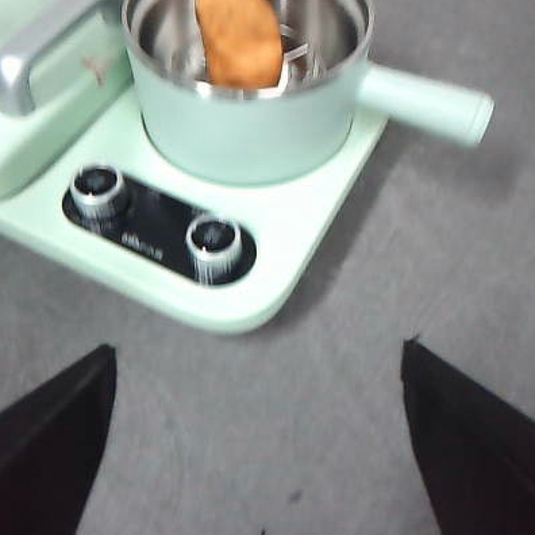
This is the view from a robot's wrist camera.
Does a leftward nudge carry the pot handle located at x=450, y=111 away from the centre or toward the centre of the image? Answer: Toward the centre
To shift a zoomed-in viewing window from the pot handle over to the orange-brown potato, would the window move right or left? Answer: Left
